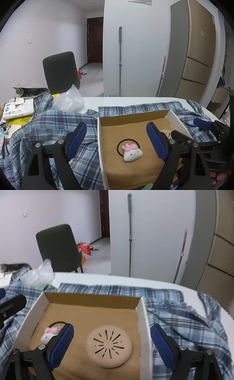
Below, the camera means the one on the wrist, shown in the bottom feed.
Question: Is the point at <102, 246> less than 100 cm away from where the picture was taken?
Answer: no

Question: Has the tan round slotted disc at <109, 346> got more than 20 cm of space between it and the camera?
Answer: no

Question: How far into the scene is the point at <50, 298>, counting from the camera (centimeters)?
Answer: approx. 23.7 cm

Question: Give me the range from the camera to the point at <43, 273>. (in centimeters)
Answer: approx. 32.0 cm

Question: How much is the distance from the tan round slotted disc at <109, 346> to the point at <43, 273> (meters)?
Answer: approx. 0.334 m

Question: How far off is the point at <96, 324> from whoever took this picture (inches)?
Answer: approx. 8.2 in

